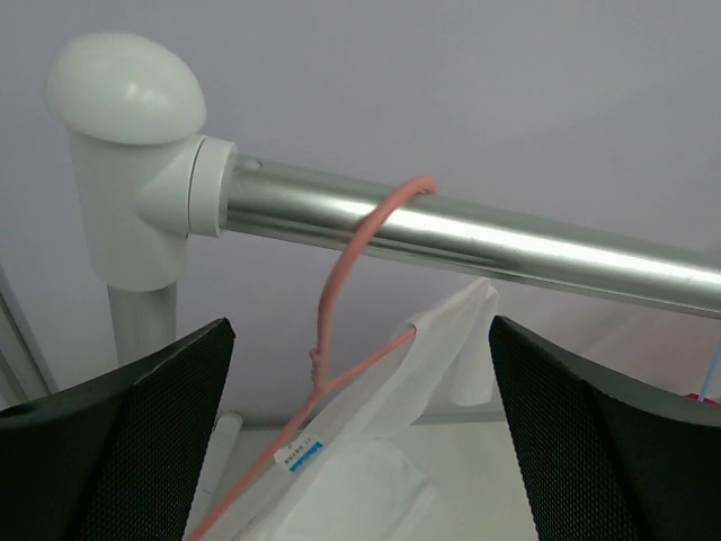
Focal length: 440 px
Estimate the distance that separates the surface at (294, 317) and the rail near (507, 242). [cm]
35.8 centimeters

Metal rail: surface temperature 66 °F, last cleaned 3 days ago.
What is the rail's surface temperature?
The rail's surface temperature is 66 °F.

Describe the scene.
A shiny metal rail runs from a white post across the view, with a pinkish cord looped over it. A thin white plastic item with a small blue and white label hangs from the cord. Two black gripper fingers reach in from the lower corners, with a plain pale wall behind.

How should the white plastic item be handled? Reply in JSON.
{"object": "white plastic item", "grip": "gentle pinch on a fold", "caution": "it looks thin and may tear, so avoid pulling hard"}

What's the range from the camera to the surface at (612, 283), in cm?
12.4 centimeters

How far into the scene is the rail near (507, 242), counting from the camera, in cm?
11.4 centimeters

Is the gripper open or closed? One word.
Open

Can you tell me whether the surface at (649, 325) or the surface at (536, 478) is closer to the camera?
The surface at (536, 478)

